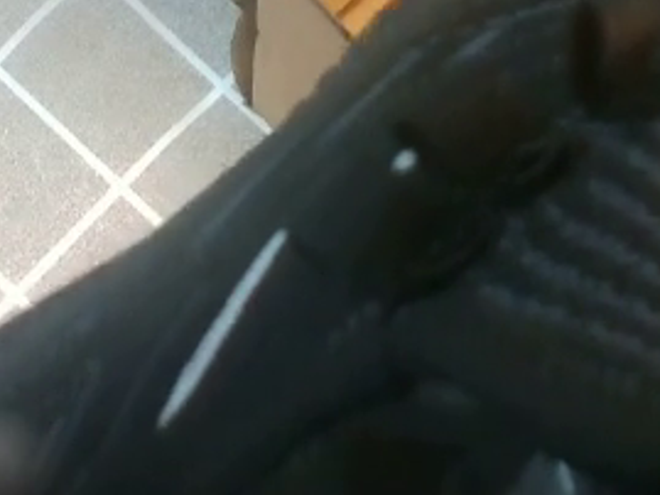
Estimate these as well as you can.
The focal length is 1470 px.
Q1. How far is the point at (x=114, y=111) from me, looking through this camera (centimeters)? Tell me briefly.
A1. Looking through the camera, the point at (x=114, y=111) is about 39.0 cm away.

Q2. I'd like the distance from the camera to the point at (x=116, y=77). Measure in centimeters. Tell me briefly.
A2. The camera is separated from the point at (x=116, y=77) by 39.2 cm.

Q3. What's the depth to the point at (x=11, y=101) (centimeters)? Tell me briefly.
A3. Seen from the camera, the point at (x=11, y=101) lies at a depth of 38.9 cm.

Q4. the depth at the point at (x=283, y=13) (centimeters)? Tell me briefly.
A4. From the lens, the point at (x=283, y=13) is about 28.7 cm away.

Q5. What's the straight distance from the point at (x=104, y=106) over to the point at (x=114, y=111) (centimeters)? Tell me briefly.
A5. The distance of the point at (x=104, y=106) from the point at (x=114, y=111) is about 0.3 cm.

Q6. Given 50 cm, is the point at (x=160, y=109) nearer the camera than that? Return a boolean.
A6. true

